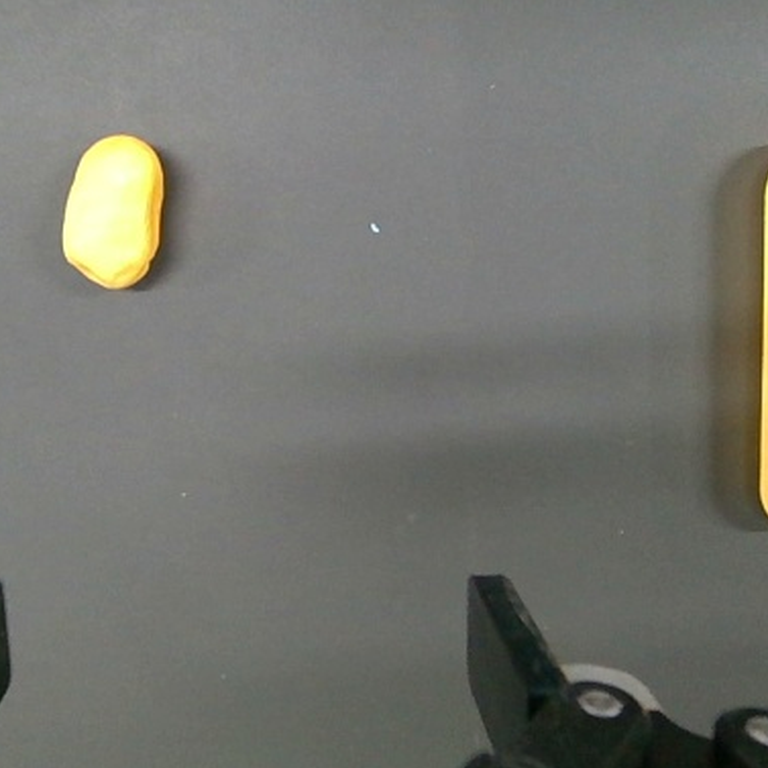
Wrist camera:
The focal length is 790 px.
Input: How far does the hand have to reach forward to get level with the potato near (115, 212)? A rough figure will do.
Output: Still 31 cm.
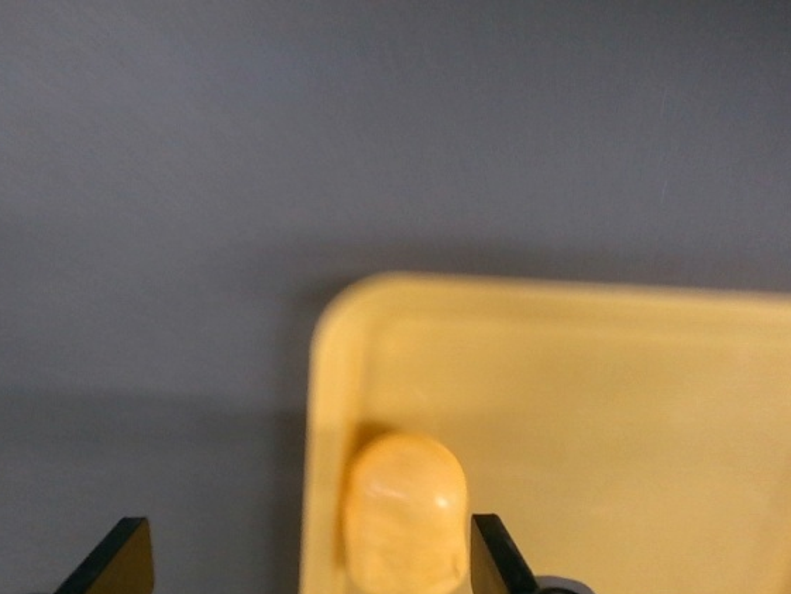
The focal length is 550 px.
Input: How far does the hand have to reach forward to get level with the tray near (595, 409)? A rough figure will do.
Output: Still 12 cm.
